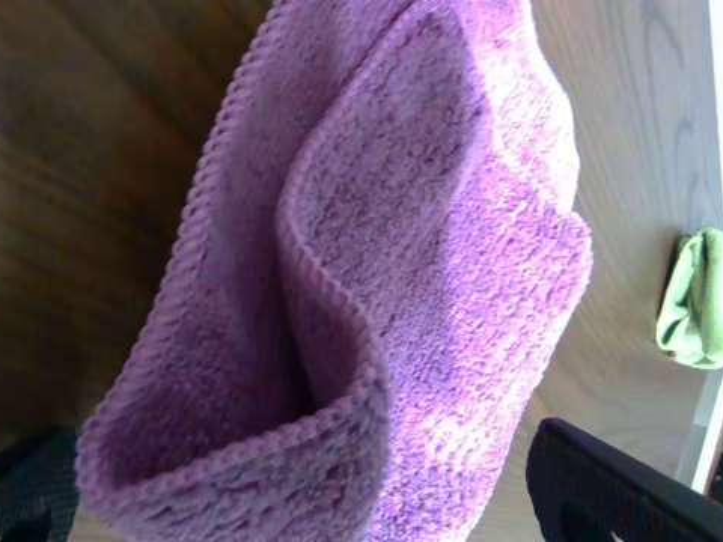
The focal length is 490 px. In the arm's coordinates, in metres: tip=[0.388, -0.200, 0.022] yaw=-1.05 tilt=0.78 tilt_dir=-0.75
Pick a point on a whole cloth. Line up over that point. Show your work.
Whole cloth: pixel (324, 356)
Going straight down, the gripper lands at: (290, 445)
Offset right in the image ≈ -0.003 m
Offset up in the image ≈ 0.023 m
Image right, in the arm's axes = (cos(yaw), sin(yaw)) = (cos(-1.05), sin(-1.05)) = (0.498, -0.867)
Image up, in the arm's axes = (-sin(yaw), cos(yaw)) = (0.867, 0.498)
Move = offset right · image right + offset up · image up = -0.003 · (0.498, -0.867) + 0.023 · (0.867, 0.498) = (0.018, 0.014) m
Goal = tip + move = (0.388, -0.200) + (0.018, 0.014) = (0.406, -0.186) m
Distance to move = √(0.018² + 0.014²) = 0.023 m
Lined up to begin with (within 0.02 m)? 0.023 ≥ 0.02, so no
